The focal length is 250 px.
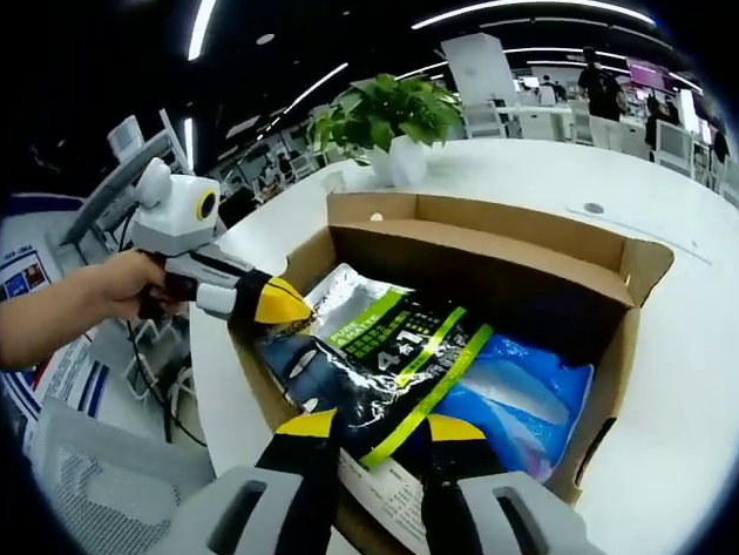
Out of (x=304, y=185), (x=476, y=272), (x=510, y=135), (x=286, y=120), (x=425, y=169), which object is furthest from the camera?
(x=286, y=120)

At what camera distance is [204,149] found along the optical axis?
13.820 ft

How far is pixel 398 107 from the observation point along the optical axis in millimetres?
454

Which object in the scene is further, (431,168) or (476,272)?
(431,168)

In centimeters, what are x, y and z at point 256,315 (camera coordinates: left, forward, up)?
(8.8, 17.8, -2.8)

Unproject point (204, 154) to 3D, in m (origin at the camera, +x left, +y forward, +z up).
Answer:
(3.876, 4.377, 2.988)

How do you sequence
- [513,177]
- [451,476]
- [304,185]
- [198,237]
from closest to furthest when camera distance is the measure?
[451,476] < [198,237] < [513,177] < [304,185]

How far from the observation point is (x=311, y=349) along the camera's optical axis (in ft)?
0.543

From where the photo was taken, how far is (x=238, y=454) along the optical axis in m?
0.180

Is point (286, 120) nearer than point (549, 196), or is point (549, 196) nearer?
point (549, 196)

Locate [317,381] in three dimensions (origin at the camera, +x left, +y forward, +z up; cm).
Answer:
(3.2, 14.0, -6.3)

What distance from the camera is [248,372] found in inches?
5.73

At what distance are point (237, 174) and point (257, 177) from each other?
63.9 cm

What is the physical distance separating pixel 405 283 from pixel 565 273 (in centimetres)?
13.9

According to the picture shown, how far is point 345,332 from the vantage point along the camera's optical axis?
6.91 inches

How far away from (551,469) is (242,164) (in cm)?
675.0

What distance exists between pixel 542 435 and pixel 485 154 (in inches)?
30.83

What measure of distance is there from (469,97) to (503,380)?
18.180ft

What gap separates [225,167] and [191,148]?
1.332 m

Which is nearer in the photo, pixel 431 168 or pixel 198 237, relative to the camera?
pixel 198 237

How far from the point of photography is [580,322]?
100mm

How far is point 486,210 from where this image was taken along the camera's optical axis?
0.899 ft

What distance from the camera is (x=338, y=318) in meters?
0.193
